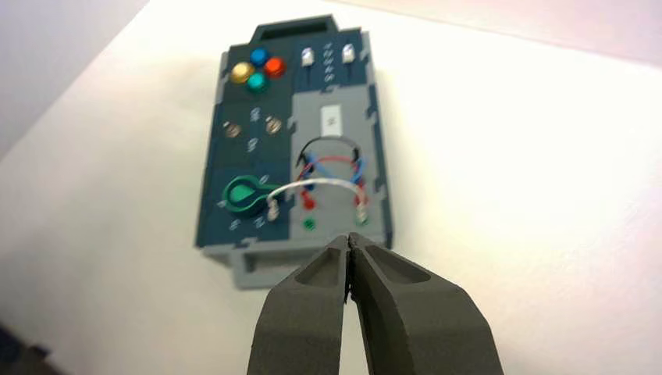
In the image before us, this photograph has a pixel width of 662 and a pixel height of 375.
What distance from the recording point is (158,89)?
60.4 centimetres

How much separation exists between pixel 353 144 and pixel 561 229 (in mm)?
278

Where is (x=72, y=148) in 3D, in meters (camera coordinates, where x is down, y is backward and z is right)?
(-0.066, -0.576, -0.451)

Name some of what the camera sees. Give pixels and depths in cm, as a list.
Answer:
- bottom slider (308, 57): 45.6 cm

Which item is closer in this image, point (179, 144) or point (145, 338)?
point (145, 338)

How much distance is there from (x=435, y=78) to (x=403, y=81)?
0.049 metres

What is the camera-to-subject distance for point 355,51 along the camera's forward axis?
45.8 centimetres

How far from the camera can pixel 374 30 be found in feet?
1.929

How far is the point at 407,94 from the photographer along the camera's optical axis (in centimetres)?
52.1

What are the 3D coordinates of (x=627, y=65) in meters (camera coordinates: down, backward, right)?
(-0.178, -0.486, 0.439)

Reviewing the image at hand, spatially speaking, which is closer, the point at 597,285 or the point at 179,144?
the point at 597,285

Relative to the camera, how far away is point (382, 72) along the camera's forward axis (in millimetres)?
547

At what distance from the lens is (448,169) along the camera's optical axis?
459mm

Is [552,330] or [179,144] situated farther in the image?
[179,144]

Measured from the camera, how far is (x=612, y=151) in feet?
1.429

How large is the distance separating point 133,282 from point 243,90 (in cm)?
30.8

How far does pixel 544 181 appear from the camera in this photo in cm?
43.2

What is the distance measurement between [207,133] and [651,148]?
2.076 feet
